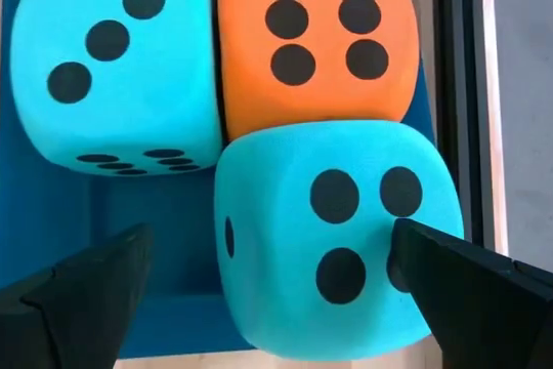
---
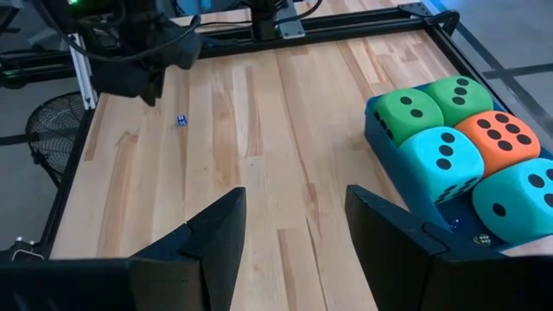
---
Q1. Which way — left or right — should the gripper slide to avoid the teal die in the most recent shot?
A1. Left.

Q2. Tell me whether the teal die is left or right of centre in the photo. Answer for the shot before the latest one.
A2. Left.

